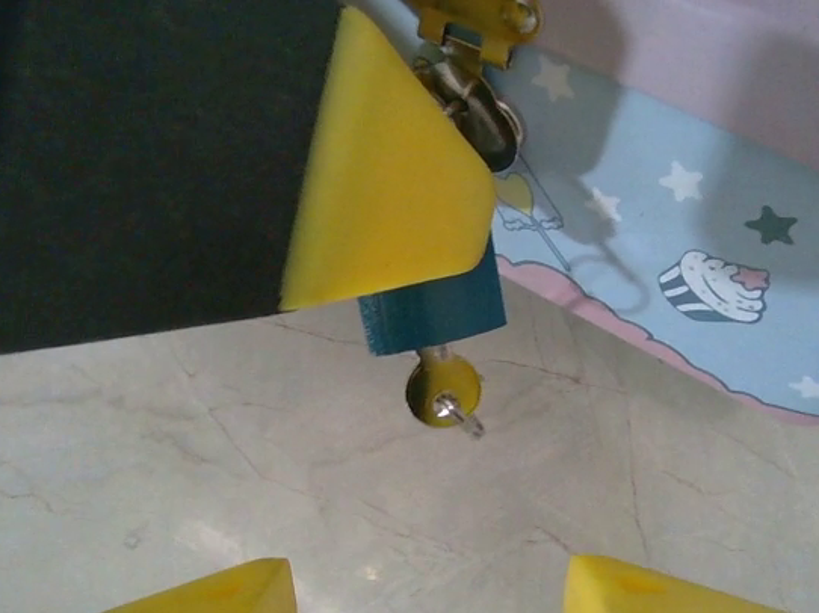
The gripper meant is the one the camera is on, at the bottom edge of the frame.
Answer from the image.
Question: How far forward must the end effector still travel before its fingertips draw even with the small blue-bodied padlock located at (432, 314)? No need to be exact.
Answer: 2 centimeters

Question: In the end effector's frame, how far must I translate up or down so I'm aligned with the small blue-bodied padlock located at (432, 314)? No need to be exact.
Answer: 4 centimeters up

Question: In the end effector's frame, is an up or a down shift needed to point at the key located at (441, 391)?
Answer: up

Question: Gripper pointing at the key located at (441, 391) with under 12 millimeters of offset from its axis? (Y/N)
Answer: N

